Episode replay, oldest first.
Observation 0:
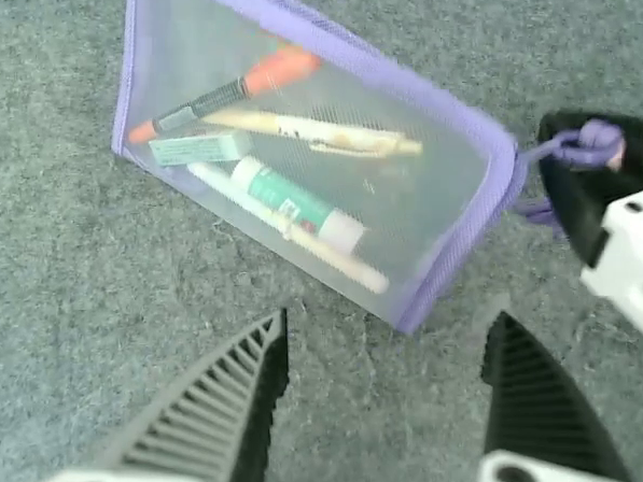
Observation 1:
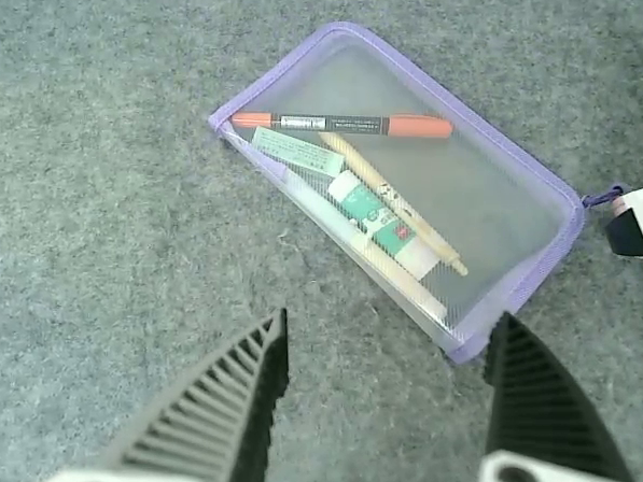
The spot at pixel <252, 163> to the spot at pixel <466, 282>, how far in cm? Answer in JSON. {"result_cm": 15.9}
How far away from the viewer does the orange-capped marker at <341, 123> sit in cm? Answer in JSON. {"result_cm": 33.0}
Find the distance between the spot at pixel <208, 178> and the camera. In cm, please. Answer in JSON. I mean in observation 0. {"result_cm": 29.6}
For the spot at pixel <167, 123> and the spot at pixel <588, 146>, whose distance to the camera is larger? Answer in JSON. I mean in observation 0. {"result": "spot at pixel <167, 123>"}
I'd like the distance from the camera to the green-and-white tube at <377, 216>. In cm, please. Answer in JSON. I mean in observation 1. {"result_cm": 31.5}
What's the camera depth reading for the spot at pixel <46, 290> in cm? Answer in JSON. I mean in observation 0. {"result_cm": 28.6}
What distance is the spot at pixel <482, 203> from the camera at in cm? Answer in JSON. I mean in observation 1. {"result_cm": 31.6}
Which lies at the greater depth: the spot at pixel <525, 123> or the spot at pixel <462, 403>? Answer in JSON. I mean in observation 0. {"result": "spot at pixel <525, 123>"}
